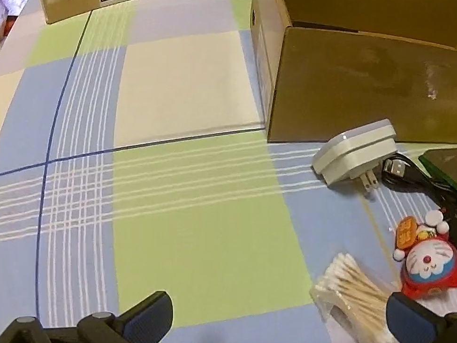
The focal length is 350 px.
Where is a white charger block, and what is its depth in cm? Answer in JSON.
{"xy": [353, 153], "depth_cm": 26.4}
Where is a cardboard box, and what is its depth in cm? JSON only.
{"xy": [361, 42], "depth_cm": 23.0}
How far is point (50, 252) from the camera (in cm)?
24.3
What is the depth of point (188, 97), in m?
0.342
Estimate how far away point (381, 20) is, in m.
0.430
